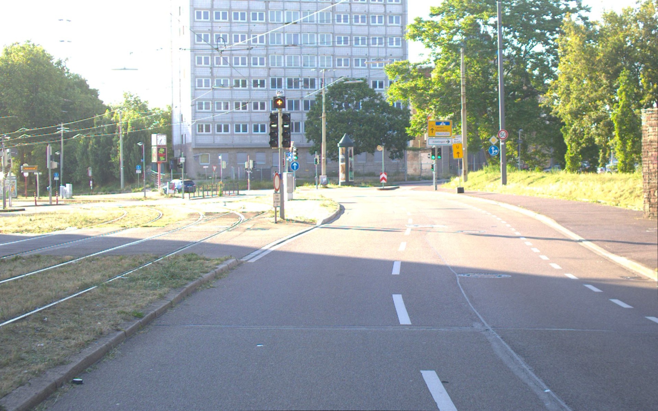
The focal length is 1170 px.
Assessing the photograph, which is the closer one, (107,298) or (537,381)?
(537,381)

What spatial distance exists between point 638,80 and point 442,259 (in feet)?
136

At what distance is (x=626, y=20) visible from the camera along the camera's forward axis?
7135 cm

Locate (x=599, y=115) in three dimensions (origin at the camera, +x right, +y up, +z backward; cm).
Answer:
(1635, 507, -7027)

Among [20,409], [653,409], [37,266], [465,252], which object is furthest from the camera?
[465,252]

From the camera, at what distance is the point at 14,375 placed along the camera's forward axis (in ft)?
28.6

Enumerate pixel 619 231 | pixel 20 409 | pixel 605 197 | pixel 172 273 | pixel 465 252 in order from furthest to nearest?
pixel 605 197 → pixel 619 231 → pixel 465 252 → pixel 172 273 → pixel 20 409

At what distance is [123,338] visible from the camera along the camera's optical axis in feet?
36.7

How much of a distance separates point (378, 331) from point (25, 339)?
3862mm

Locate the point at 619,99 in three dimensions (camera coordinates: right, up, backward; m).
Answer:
(17.22, 5.93, -69.08)

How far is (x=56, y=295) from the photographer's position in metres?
15.0

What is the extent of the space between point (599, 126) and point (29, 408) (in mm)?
64959

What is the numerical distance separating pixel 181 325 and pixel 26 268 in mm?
8074

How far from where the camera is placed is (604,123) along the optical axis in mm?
70014

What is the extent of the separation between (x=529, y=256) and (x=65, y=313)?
13315 mm

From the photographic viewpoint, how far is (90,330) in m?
11.4

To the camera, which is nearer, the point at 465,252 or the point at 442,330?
the point at 442,330

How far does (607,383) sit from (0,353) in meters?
5.02

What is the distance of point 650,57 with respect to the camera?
69.5m

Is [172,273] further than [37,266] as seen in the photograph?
No

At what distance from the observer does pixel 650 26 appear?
70849 mm

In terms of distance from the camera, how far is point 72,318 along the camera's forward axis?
12.5 metres

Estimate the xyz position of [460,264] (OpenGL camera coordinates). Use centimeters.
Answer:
(248, -117, -2189)
